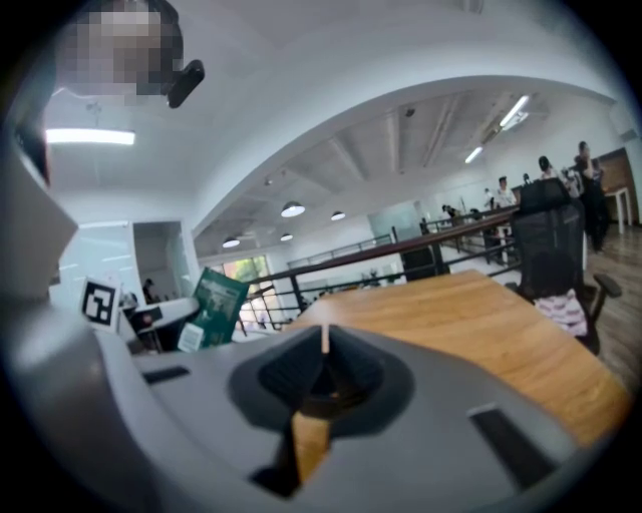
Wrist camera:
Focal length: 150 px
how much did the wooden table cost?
i can't tell the table's price from a photo.
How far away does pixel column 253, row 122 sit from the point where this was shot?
Looks like 1.42 m.
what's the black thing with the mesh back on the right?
it's an office chair.
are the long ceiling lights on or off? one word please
on
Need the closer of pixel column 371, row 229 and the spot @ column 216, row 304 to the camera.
The spot @ column 216, row 304 is the nearer one.
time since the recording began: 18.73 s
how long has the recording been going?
18.73 seconds
